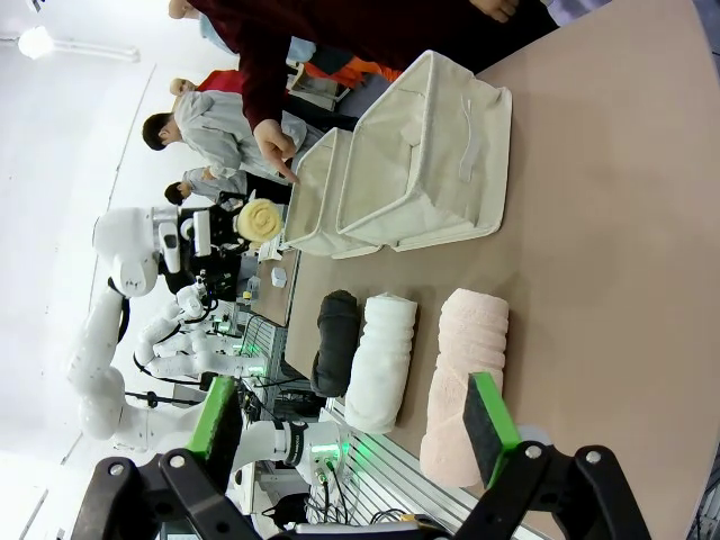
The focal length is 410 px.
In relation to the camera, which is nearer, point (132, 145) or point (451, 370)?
point (451, 370)

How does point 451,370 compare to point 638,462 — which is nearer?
point 638,462

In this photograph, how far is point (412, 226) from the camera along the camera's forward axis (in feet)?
1.76

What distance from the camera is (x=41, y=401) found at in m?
3.81

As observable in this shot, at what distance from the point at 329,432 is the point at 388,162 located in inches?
29.66

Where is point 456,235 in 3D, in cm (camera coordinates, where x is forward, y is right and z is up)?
(54.3, 12.9, 5.6)

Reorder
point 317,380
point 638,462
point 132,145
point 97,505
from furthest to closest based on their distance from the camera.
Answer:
point 132,145 → point 317,380 → point 638,462 → point 97,505

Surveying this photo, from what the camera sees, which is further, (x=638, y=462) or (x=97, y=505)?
(x=638, y=462)

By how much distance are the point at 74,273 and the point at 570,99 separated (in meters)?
5.28

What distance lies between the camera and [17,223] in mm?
3753

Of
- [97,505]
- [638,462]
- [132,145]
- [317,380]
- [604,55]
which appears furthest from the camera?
[132,145]

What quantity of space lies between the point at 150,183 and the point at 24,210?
5.771ft

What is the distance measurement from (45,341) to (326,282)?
480.3 centimetres

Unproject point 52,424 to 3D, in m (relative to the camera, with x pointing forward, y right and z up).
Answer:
(3.849, -3.879, -1.854)

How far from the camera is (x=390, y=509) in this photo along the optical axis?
0.82 metres

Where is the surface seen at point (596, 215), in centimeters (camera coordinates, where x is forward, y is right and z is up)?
(36.5, 23.8, 6.2)

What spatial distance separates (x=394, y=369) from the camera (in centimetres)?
59.0

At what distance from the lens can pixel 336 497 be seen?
105.0 centimetres

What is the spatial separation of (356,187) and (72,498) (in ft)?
12.31

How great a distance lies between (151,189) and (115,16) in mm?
2298

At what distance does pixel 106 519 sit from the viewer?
2.72 inches

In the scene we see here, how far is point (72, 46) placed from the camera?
3.83m

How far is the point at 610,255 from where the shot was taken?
0.34 metres
